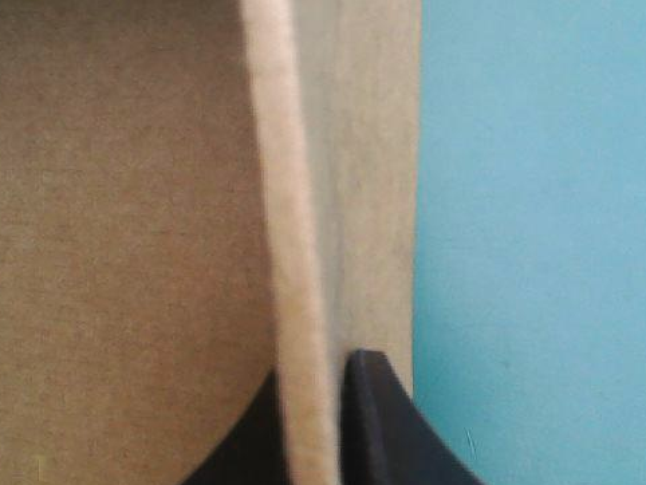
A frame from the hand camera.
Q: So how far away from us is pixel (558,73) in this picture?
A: 30.6 cm.
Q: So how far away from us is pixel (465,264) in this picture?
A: 30.4 cm.
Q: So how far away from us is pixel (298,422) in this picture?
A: 8.7 cm.
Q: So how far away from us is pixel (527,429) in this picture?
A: 29.2 cm.
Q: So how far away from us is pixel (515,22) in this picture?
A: 31.1 cm.
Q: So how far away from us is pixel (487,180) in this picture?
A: 30.6 cm.
